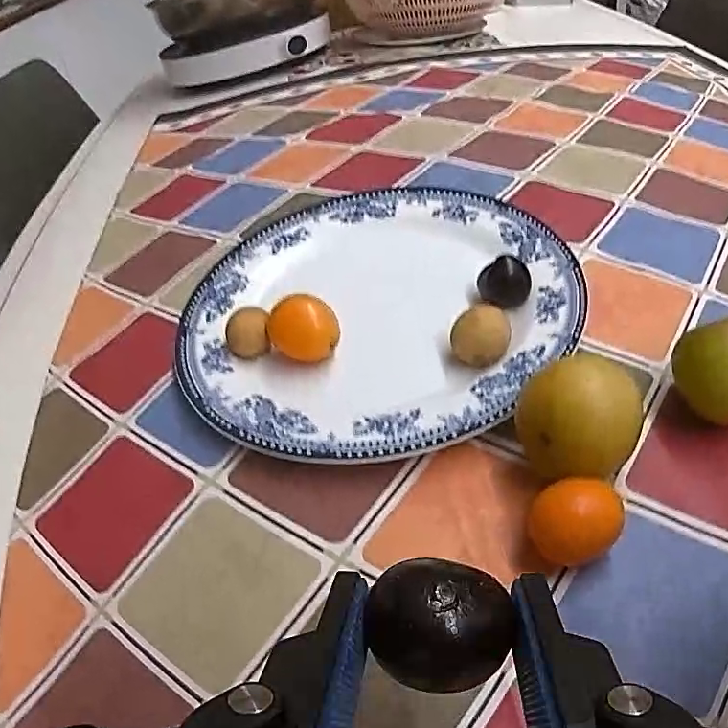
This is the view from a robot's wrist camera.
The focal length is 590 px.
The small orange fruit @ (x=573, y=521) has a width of 0.035 m.
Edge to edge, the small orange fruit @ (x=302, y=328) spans 0.036 m.
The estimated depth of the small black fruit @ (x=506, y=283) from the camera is 0.284 m.
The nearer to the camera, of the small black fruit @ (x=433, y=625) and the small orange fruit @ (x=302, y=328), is the small black fruit.
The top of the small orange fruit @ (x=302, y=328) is 0.031 m above the work surface.
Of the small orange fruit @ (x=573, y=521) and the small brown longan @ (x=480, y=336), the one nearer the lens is the small orange fruit.
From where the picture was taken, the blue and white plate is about 0.329 m away.
